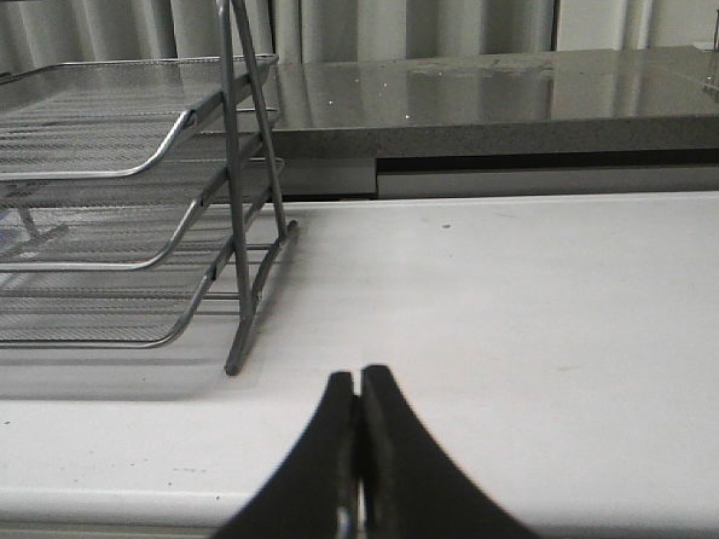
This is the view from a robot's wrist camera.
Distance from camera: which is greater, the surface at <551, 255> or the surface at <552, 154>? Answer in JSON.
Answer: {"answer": "surface at <552, 154>"}
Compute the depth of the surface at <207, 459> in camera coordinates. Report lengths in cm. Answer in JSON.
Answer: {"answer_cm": 36.9}
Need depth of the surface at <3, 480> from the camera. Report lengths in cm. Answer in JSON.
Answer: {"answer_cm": 36.1}
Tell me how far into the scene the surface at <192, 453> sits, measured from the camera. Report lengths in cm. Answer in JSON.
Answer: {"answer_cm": 37.4}
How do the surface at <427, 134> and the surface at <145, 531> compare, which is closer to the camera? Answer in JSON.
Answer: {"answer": "surface at <145, 531>"}
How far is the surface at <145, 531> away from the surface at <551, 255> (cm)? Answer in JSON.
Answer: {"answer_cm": 42.8}
